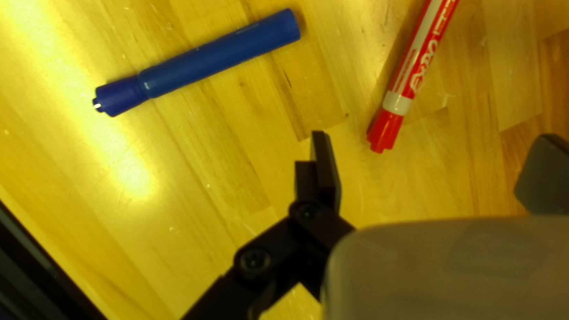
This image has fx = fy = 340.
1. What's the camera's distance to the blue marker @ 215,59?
Roughly 183 millimeters.
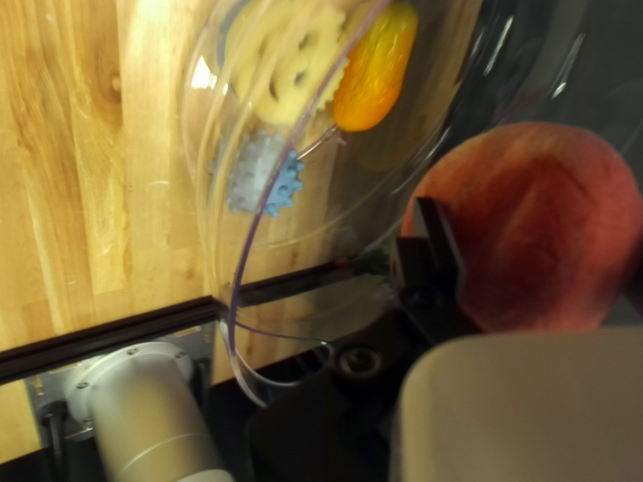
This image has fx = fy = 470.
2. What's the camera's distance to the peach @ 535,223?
Roughly 127 millimeters.
